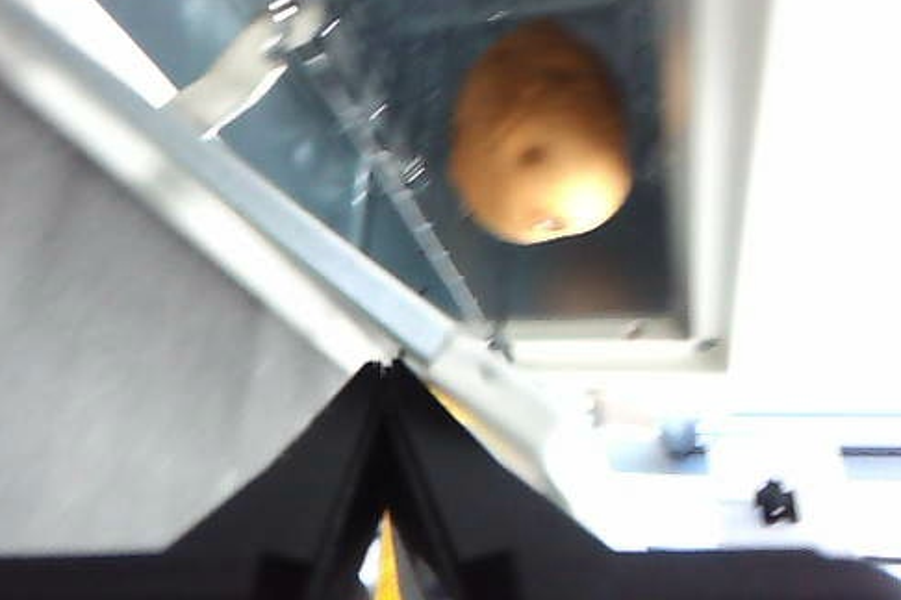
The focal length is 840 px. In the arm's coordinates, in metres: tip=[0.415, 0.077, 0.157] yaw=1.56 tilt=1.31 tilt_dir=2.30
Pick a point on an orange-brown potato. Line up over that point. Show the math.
Orange-brown potato: at (540, 147)
Where the gripper would land: left of the image
Offset right in the image ≈ 0.150 m
Offset up in the image ≈ 0.109 m
Image right, in the arm's axes = (cos(yaw), sin(yaw)) = (cos(1.56), sin(1.56)) = (0.011, 1.000)
Image up, in the arm's axes = (-sin(yaw), cos(yaw)) = (-1.000, 0.011)
Move = offset right * image right + offset up * image up = 0.150 * (0.011, 1.000) + 0.109 * (-1.000, 0.011) = (-0.107, 0.151) m
New position = tip + move = (0.415, 0.077) + (-0.107, 0.151) = (0.308, 0.228) m
Length of the move = sqrt((-0.107)^2 + 0.151^2) = 0.185 m
Lined up before moving (within 0.02 m)? 0.185 >= 0.02, so no
